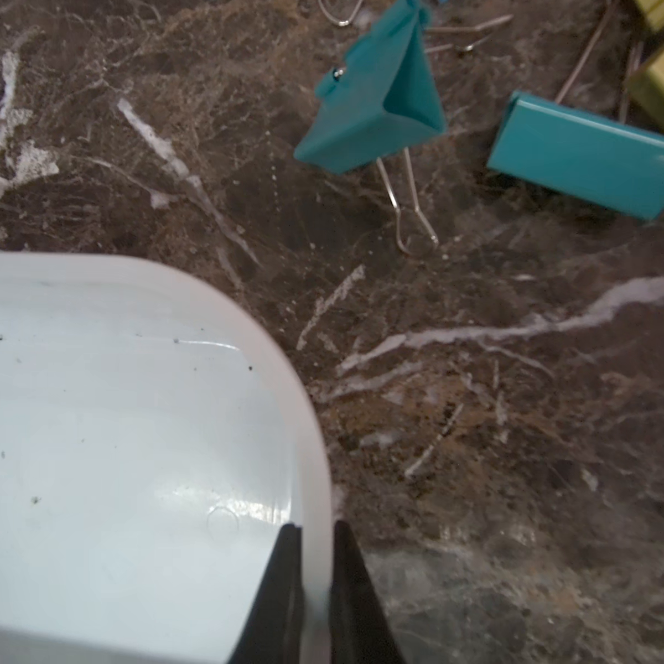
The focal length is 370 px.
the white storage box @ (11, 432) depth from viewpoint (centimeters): 15.0
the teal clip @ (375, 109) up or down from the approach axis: up
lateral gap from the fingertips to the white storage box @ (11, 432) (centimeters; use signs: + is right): -12.1
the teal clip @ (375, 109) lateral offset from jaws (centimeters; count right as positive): 1.5
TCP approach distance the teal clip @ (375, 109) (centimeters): 4.0
